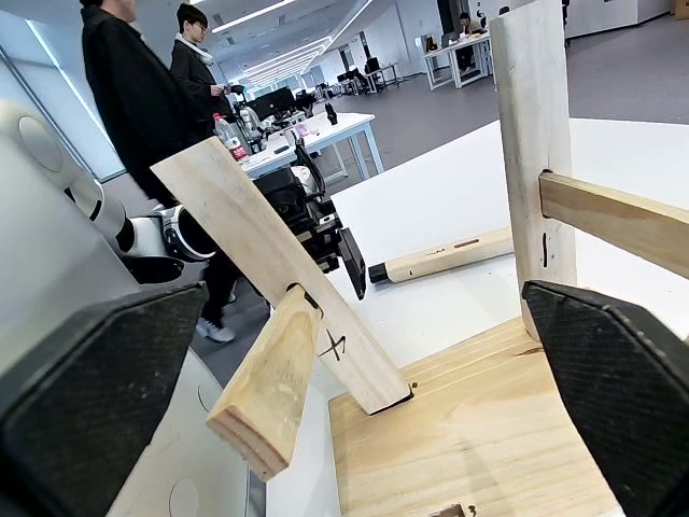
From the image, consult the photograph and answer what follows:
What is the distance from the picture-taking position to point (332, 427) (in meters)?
0.263

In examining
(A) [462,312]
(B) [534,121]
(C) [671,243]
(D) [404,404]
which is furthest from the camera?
(A) [462,312]

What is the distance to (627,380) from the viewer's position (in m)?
0.061

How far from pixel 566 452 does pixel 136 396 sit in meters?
0.220

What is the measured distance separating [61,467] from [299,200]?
0.253 m

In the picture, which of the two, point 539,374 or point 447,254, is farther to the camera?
point 447,254

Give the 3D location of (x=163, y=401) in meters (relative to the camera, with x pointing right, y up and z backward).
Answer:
(-0.046, -0.030, -0.077)

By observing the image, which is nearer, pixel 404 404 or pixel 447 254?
pixel 404 404

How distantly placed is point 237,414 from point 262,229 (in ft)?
0.357

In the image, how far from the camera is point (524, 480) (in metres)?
0.187

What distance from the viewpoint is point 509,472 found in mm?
193

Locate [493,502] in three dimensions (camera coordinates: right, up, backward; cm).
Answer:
(7.5, -12.8, -18.4)

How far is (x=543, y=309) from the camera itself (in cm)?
8.9

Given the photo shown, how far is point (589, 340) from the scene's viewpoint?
0.234 ft

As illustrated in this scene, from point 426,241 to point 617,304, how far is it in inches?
16.93

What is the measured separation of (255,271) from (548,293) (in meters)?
0.151

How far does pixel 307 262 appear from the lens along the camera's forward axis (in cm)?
19.6

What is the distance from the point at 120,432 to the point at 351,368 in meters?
0.181

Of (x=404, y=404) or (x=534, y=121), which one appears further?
(x=404, y=404)

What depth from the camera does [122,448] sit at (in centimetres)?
6.4

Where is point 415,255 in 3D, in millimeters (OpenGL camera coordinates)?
(74, 23, -429)

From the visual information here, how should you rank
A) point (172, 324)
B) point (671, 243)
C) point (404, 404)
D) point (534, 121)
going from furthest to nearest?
point (404, 404) → point (534, 121) → point (671, 243) → point (172, 324)

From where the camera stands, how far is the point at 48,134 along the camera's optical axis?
268 mm
